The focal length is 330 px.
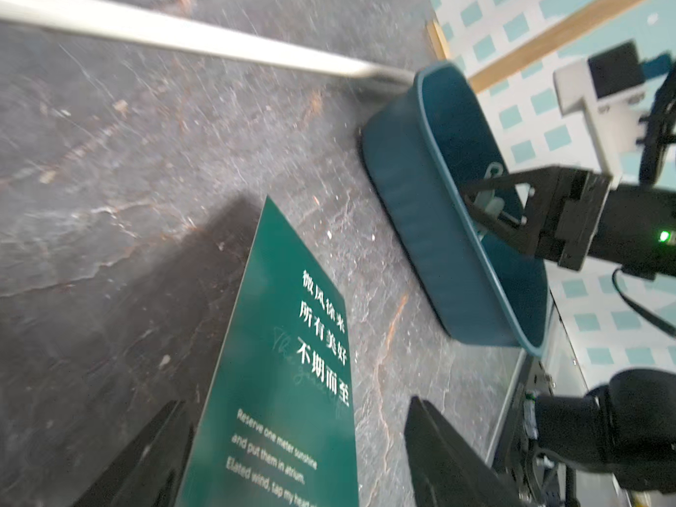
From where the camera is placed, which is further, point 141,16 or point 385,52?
point 385,52

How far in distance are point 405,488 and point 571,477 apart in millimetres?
331

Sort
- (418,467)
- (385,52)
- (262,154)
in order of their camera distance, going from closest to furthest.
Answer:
(418,467) < (262,154) < (385,52)

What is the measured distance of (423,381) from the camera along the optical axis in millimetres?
283

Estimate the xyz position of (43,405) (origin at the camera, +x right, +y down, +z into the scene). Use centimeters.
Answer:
(-10.1, 4.9, 10.3)

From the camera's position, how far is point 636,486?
344mm

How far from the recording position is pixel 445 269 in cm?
28.4

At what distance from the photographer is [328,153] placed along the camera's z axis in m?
0.26

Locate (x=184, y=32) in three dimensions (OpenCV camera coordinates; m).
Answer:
(-0.087, -0.117, 0.169)

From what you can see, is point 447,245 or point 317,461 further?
point 447,245

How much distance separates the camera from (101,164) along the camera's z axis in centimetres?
13.0

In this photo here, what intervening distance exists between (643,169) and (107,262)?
34.6 cm

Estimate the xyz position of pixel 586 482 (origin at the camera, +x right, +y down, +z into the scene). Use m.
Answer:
(0.339, 0.296, 0.524)

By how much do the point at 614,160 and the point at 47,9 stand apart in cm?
34.5

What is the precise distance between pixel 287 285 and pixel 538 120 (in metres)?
0.60

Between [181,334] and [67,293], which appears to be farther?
[181,334]

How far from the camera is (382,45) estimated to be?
38.1cm

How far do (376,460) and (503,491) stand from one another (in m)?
0.17

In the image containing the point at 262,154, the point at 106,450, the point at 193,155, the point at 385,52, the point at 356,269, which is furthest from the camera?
the point at 385,52

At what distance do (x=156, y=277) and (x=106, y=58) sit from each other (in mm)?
102

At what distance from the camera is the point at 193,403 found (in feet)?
0.46

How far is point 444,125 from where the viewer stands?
0.38m

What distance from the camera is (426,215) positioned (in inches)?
10.61
